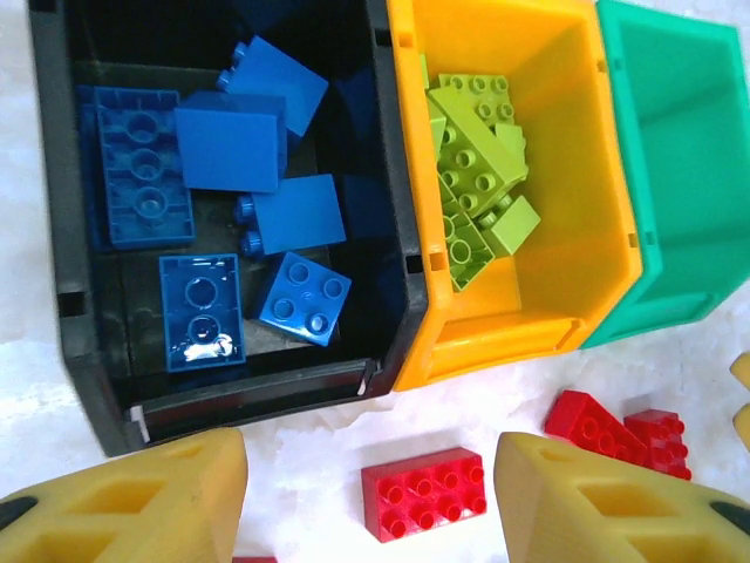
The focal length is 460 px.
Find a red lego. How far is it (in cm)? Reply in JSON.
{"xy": [424, 494], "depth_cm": 23.2}
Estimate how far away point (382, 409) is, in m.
0.250
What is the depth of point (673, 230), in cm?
31.8
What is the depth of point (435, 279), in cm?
17.6
